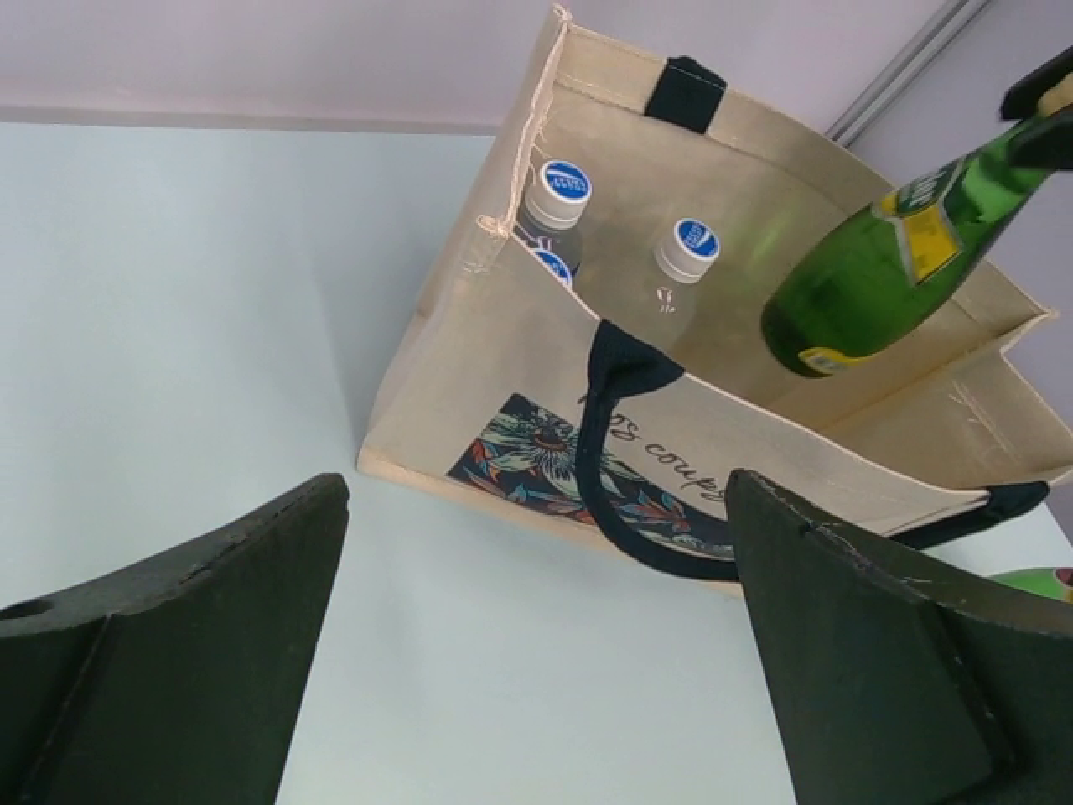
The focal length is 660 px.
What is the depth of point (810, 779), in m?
0.105
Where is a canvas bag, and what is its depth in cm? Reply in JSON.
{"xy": [523, 410], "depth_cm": 33.6}
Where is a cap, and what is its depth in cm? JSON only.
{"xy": [688, 250], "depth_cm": 35.2}
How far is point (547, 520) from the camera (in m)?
0.452
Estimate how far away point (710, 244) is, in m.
0.360
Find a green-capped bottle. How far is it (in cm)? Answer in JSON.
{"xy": [899, 259], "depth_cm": 31.3}
